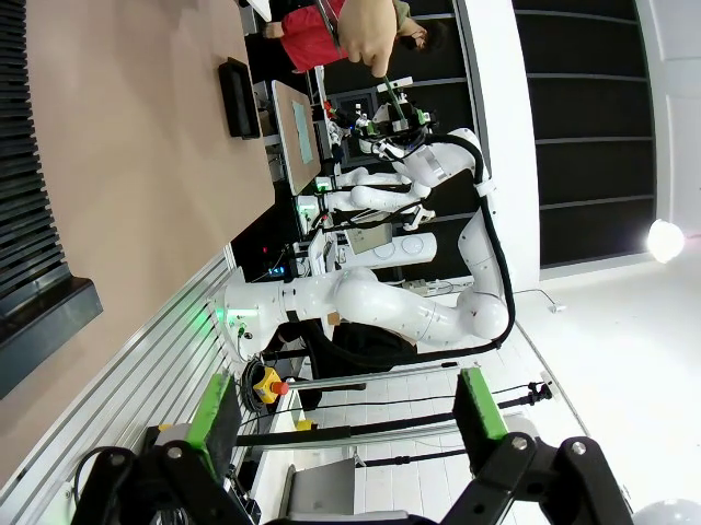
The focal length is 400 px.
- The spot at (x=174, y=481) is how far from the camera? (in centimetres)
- 10.1cm
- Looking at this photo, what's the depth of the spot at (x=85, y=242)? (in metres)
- 0.330m
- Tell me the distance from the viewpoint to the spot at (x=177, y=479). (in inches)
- 4.0in
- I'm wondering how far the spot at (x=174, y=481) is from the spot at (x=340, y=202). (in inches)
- 79.6in
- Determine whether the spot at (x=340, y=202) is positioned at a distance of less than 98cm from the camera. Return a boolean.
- false
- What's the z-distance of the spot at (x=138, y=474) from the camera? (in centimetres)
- 10.4cm
